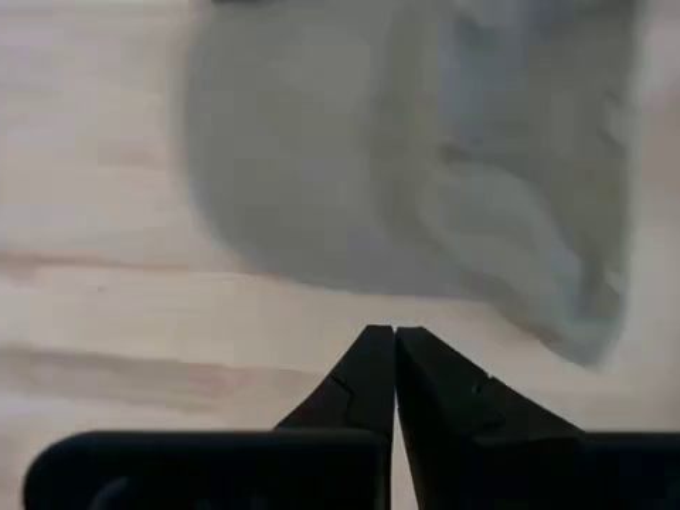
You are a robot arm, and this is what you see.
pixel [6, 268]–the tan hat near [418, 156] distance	0.215 m
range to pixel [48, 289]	0.233 m
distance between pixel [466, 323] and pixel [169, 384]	0.162 m
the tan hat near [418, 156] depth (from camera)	0.236 m
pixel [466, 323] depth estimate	0.248 m
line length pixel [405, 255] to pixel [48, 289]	0.182 m
